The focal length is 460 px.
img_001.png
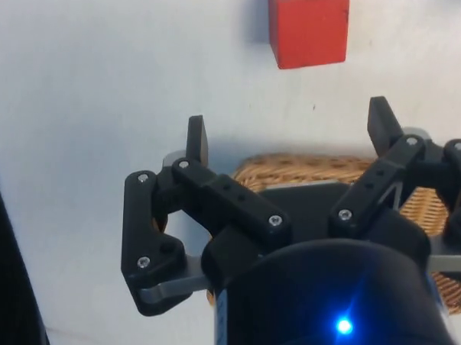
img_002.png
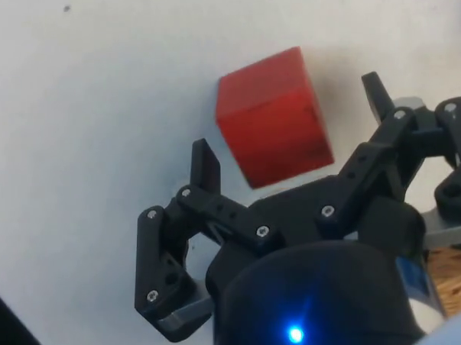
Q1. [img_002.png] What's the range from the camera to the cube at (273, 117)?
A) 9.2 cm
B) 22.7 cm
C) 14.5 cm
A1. B)

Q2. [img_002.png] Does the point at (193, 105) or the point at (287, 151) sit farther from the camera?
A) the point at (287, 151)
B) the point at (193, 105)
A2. B)

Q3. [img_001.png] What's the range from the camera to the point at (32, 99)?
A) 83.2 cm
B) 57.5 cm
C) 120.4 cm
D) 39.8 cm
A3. D)

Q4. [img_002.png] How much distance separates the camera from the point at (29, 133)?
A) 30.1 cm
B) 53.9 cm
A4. A)

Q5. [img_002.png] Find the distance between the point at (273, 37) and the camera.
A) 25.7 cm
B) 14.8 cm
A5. A)

